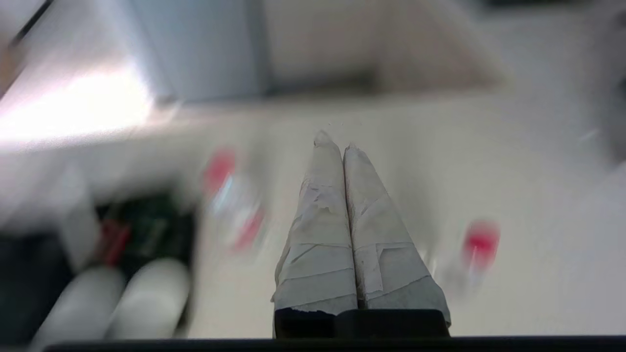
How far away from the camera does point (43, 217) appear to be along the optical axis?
22.00 inches

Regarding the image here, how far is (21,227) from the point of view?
539 mm

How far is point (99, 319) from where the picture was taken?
428mm

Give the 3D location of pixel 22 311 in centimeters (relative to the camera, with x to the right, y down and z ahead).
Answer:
(-40.7, 18.6, 43.6)

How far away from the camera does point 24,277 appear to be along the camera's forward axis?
46.0 cm

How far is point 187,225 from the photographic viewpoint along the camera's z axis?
53.2cm

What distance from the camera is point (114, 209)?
1.747ft

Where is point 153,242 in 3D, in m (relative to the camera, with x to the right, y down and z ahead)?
(-0.254, 0.103, 0.494)

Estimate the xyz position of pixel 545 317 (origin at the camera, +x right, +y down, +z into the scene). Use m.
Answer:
(0.343, 0.208, 0.464)

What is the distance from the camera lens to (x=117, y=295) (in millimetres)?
452

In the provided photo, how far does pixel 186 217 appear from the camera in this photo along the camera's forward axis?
54.1 centimetres

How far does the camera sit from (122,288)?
1.510 feet

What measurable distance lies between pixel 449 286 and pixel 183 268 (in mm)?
413
